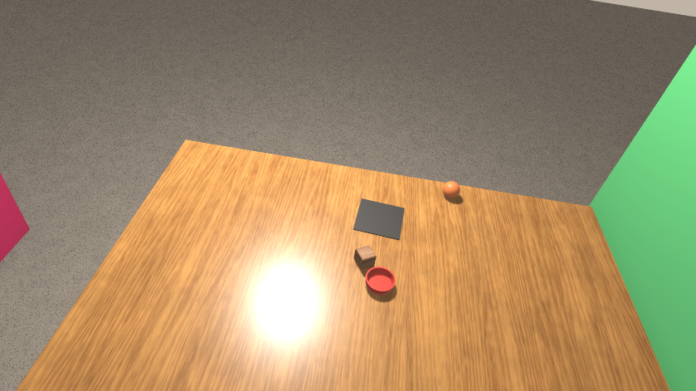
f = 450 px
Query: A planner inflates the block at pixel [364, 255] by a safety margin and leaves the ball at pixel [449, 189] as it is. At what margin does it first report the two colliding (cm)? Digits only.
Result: 26.3
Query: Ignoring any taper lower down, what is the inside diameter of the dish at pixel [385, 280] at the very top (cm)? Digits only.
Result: 5.1
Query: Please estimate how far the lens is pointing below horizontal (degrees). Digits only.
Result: 42
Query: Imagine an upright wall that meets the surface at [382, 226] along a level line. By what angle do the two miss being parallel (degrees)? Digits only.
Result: 90
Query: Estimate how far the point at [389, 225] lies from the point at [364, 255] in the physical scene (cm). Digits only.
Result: 13.1
